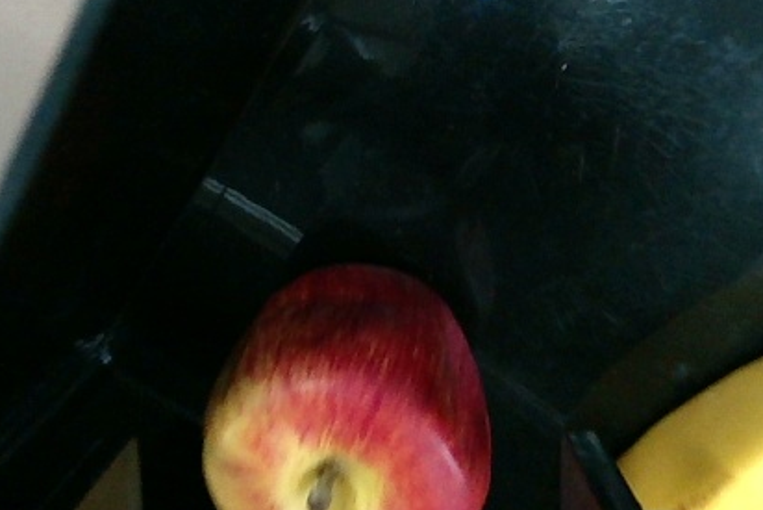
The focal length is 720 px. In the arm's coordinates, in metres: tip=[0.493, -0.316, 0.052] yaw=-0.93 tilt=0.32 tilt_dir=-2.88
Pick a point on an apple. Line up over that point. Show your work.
Apple: at (347, 453)
Where the gripper would land: (355, 450)
Offset right in the image ≈ 0.000 m
Offset up in the image ≈ 0.005 m
Image right, in the arm's axes = (cos(yaw), sin(yaw)) = (cos(-0.93), sin(-0.93)) = (0.598, -0.802)
Image up, in the arm's axes = (-sin(yaw), cos(yaw)) = (0.802, 0.598)
Move = offset right × image right + offset up × image up = 0.000 × (0.598, -0.802) + 0.005 × (0.802, 0.598) = (0.004, 0.003) m
New position = tip + move = (0.493, -0.316) + (0.004, 0.003) = (0.497, -0.313) m
Distance to move = √(0.004² + 0.003²) = 0.005 m
Lined up to begin with (within 0.02 m)? 0.005 < 0.02, so yes
